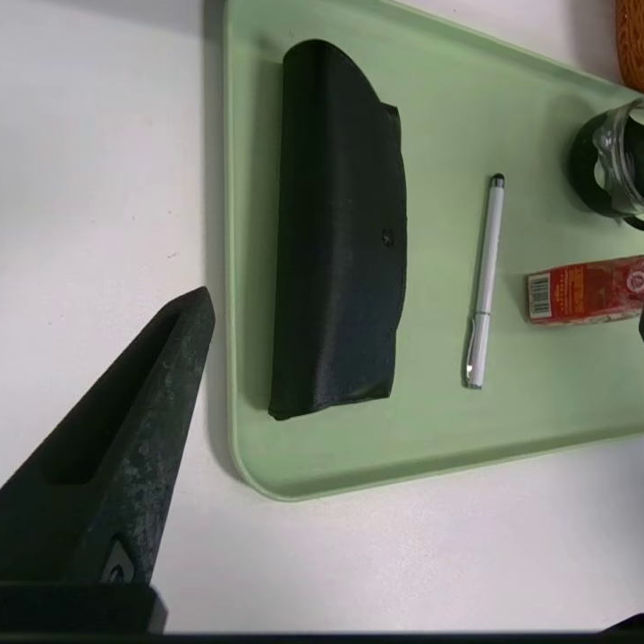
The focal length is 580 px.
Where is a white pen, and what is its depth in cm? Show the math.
Pixel: (482, 316)
Endpoints: (472, 388), (500, 174)
Size in the image = √((500 - 472)² + (388 - 174)²) = 216 px
Real size ≈ 13.7 cm
Distance from the camera = focal length × real size / size in the image = 580 × 13.7 / 216 = 36.8 cm
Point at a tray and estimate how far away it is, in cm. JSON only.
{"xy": [494, 104], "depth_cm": 37.8}
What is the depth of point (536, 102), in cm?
40.0
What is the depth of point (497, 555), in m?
0.365
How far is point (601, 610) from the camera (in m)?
0.419
